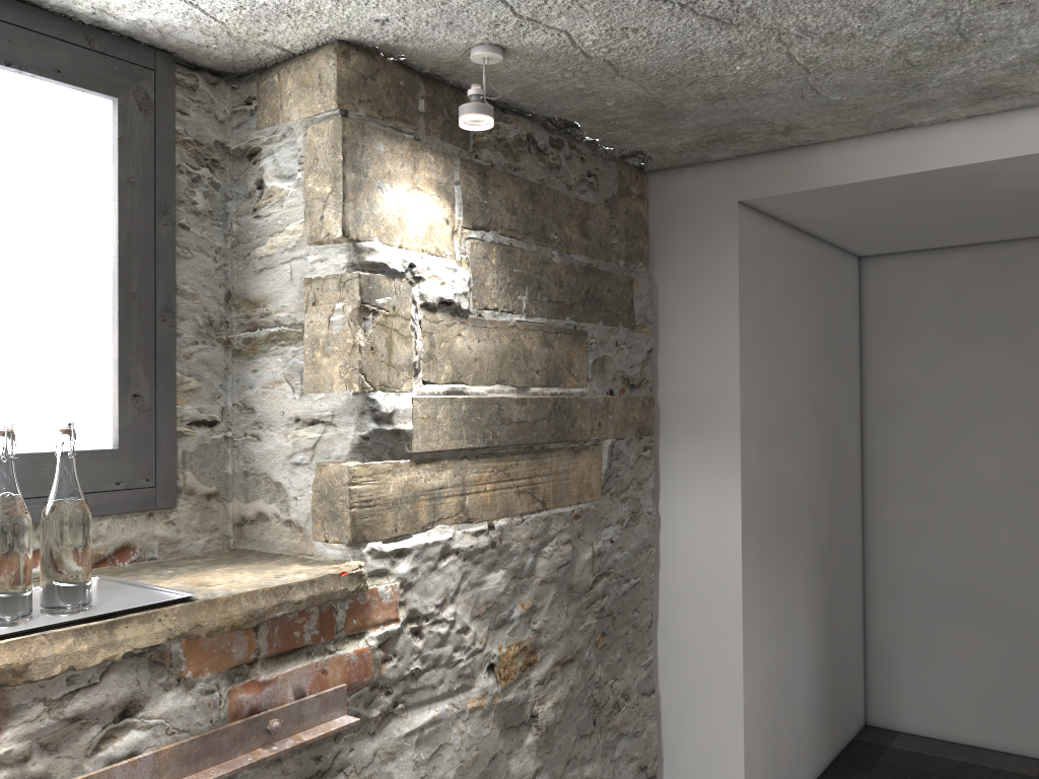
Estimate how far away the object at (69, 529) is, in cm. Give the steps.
Opposite edges: (70, 423), (69, 614)
Real span: about 30.3 cm
Span in pixels = sqrt((70 - 69)^2 + (614 - 423)^2) = 191 px
Focal length: about 900 px
Depth = focal length * real span / span in pixels = 900 * 30.3 / 191 = 142.8 cm
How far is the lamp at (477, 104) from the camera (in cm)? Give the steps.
Opposite edges: (485, 44), (474, 131)
Real span: about 18.8 cm
Span in pixels = sqrt((485 - 474)^2 + (131 - 44)^2) = 88 px
Depth = focal length * real span / span in pixels = 900 * 18.8 / 88 = 192.3 cm
